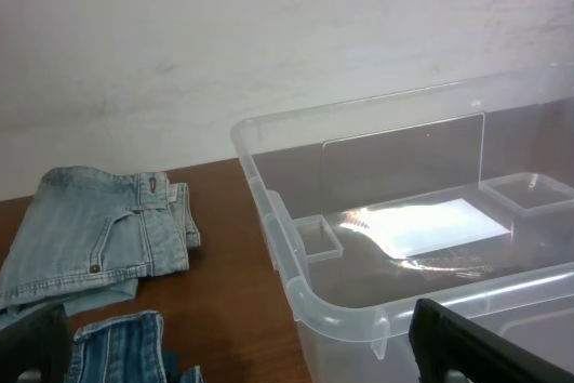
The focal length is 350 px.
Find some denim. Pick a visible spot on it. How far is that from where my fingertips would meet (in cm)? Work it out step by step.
Where the fingertips would meet: pixel (239, 319), depth ≈ 9.5 cm
Denim: pixel (108, 233), depth ≈ 39.3 cm
Ahead = object depth − fingertip depth = 39.3 − 9.5 = 29.8 cm
Right of the fingertips ≈ -15.0 cm
Down from the fingertips ≈ 0.9 cm
Total distance = √(ahead² + right² + down²) = √(29.8² + (-15.0)² + 0.9²) = 33.4 cm
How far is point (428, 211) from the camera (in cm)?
41.5
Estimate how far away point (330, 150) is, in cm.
41.1
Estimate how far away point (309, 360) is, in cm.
25.9
